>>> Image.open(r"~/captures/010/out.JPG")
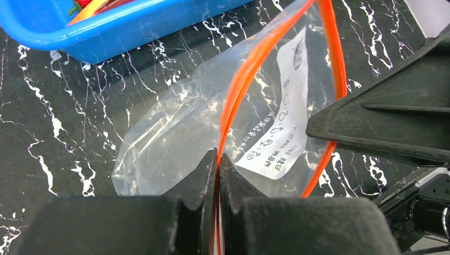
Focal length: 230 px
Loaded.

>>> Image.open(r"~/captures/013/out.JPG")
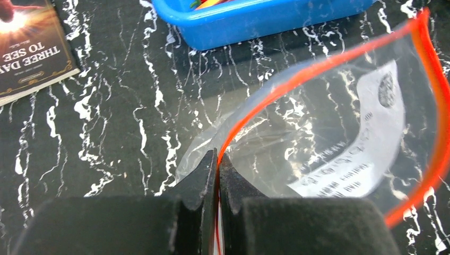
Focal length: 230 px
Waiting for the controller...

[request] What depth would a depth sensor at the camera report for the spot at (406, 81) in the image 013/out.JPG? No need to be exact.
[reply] 392 millimetres
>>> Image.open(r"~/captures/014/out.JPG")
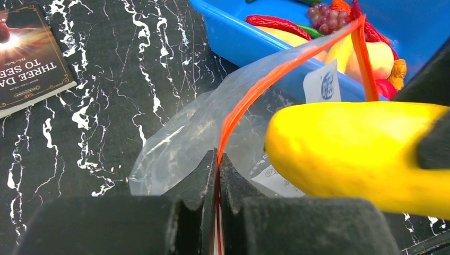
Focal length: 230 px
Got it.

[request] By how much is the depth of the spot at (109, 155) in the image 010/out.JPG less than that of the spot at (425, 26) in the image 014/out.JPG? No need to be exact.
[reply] 86 millimetres
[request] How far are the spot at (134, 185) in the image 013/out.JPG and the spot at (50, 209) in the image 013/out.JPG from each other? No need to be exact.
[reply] 345 millimetres
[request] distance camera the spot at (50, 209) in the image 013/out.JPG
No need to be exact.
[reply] 32 millimetres
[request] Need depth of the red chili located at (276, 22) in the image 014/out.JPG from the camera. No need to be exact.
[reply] 438 millimetres
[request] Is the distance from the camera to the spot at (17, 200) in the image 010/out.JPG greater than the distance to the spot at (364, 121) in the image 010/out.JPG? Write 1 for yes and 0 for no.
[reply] 1
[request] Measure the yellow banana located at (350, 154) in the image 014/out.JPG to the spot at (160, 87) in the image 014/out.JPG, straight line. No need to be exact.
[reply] 353 millimetres
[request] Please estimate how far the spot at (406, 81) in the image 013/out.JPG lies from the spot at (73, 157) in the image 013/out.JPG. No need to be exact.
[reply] 568 millimetres
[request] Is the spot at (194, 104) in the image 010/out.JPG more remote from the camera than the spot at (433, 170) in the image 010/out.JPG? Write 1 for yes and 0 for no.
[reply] 0
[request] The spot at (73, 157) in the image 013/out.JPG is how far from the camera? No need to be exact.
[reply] 358 millimetres
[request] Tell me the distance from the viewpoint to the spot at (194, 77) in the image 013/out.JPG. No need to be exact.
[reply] 388 millimetres
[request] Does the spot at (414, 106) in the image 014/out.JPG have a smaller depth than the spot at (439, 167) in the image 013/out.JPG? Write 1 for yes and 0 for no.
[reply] 1
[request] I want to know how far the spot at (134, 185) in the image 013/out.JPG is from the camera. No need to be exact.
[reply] 351 millimetres
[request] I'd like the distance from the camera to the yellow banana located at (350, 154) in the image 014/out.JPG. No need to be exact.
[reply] 111 millimetres
